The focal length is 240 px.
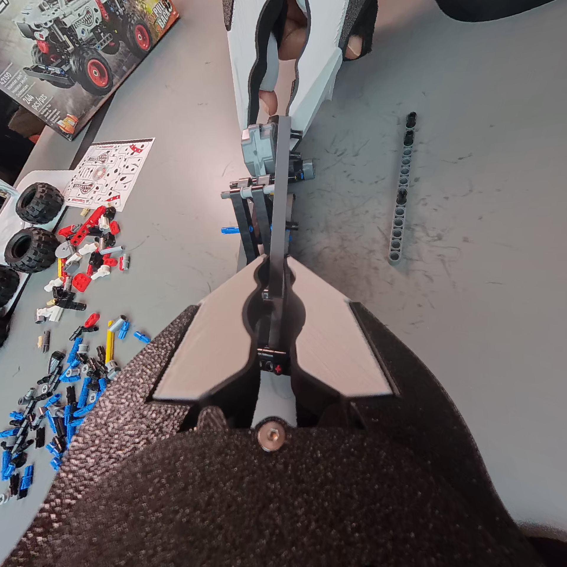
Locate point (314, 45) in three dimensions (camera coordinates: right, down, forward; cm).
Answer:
(1.9, -14.3, 14.3)

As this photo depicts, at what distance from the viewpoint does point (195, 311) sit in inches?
3.63

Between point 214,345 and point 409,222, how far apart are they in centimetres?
15.0

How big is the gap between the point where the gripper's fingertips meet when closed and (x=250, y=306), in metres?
0.062

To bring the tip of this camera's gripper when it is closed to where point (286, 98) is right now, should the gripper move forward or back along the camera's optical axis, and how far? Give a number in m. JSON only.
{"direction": "forward", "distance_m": 0.088}

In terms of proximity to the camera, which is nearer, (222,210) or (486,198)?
(486,198)

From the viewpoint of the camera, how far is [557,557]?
94 millimetres

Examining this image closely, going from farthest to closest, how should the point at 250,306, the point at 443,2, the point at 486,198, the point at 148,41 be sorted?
the point at 148,41, the point at 443,2, the point at 486,198, the point at 250,306

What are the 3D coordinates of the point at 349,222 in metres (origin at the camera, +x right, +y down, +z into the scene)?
(0.049, -0.046, 0.177)

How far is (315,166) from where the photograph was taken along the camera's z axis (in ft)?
0.664

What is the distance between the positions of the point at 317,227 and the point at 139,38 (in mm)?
441

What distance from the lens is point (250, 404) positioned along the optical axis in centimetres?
15.7

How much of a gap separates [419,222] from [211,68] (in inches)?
12.98

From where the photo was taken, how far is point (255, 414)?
15.8 centimetres

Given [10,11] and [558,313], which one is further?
[10,11]

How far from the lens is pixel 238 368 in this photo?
0.071m

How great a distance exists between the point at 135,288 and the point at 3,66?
34.5cm

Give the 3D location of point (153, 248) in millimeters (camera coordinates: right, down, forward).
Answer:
(-131, -35, 240)

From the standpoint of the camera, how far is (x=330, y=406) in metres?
0.062

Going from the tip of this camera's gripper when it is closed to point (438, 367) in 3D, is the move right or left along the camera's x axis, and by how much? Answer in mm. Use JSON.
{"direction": "right", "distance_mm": 86}

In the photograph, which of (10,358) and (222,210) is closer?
(222,210)

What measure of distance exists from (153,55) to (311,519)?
557mm

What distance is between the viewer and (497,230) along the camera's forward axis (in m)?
0.142

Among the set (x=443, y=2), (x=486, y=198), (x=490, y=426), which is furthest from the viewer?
(x=443, y=2)

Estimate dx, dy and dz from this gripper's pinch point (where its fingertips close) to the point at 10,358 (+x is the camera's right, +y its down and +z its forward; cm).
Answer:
(-30.1, 9.8, 11.0)

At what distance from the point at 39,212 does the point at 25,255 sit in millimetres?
66

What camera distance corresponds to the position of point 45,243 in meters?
0.277
